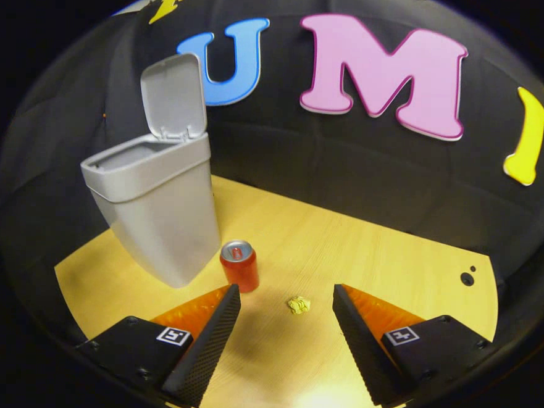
In the depth comparison of the spot at column 432, row 229 and the garbage bin at column 159, row 213, the closer one is the garbage bin at column 159, row 213.
The distance separating the spot at column 344, row 189 and the garbage bin at column 159, row 213 is roughly 0.415 metres.
The distance between the lens and the spot at column 323, row 303 is 0.325 metres.
The camera's distance to the spot at column 280, row 278 is greater than its distance to the pop can at column 239, row 265 by 0.083 metres.
